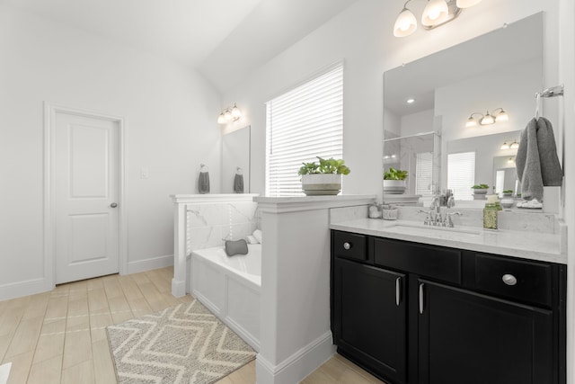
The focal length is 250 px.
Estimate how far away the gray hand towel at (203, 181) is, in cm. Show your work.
Edge pixels: (203, 171), (203, 193)
Physical size ≈ 32.4 cm
Size in pixels = 193 − 171 = 22 px
Distance from the camera = focal length × physical size ÷ size in pixels = 250 × 32.4 ÷ 22 = 368.2 cm
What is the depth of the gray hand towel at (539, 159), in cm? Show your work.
Edge pixels: (527, 123), (542, 200)
Physical size ≈ 32.2 cm
Size in pixels = √((542 − 527)² + (200 − 123)²) = 78 px
Distance from the camera = focal length × physical size ÷ size in pixels = 250 × 32.2 ÷ 78 = 103.2 cm
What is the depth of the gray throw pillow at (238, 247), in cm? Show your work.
Edge pixels: (224, 247), (248, 247)
Physical size ≈ 24.9 cm
Size in pixels = 248 − 224 = 24 px
Distance from the camera = focal length × physical size ÷ size in pixels = 250 × 24.9 ÷ 24 = 259.4 cm
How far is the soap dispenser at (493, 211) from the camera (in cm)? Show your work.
Edge pixels: (495, 194), (488, 229)
Physical size ≈ 20.8 cm
Size in pixels = √((495 − 488)² + (229 − 194)²) = 36 px
Distance from the camera = focal length × physical size ÷ size in pixels = 250 × 20.8 ÷ 36 = 144.4 cm
